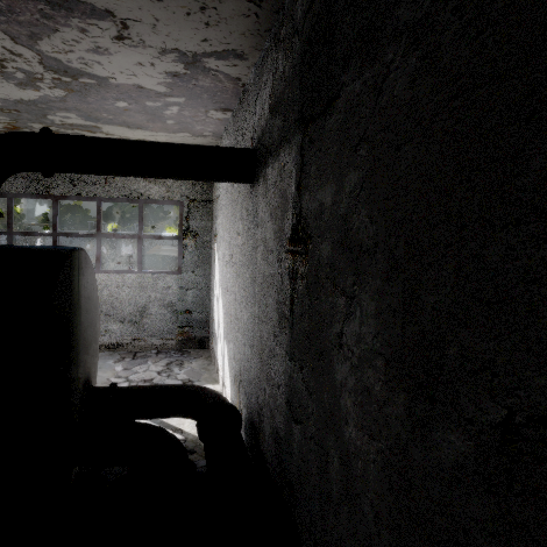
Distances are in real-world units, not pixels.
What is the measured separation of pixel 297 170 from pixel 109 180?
31.8 ft

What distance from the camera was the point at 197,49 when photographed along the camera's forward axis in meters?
5.58

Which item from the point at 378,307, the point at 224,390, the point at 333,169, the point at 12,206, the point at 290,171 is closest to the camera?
the point at 378,307

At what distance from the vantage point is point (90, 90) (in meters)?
7.25

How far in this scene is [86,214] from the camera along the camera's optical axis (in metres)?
43.8

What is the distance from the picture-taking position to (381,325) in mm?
2412

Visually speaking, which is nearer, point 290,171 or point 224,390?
point 290,171

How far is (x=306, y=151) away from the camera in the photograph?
369cm

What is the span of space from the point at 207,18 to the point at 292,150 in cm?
241

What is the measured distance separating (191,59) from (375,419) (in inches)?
237

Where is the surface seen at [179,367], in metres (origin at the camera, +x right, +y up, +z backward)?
(-2.81, -2.78, -11.18)

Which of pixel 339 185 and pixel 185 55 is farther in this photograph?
pixel 185 55

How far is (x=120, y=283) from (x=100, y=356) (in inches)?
93.9

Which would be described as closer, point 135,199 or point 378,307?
point 378,307

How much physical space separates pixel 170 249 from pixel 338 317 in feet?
58.9

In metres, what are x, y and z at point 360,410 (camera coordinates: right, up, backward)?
(0.59, -0.94, -2.69)

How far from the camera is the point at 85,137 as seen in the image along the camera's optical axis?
5.30m

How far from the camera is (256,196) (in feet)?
19.4

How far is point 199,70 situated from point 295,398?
563 cm

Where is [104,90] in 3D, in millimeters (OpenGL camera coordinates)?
(-3493, 3780, -7242)

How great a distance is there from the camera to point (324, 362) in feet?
10.8

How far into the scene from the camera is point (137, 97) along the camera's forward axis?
7.62m

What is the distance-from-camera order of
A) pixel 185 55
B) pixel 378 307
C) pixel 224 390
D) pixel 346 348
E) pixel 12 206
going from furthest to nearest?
pixel 12 206, pixel 224 390, pixel 185 55, pixel 346 348, pixel 378 307
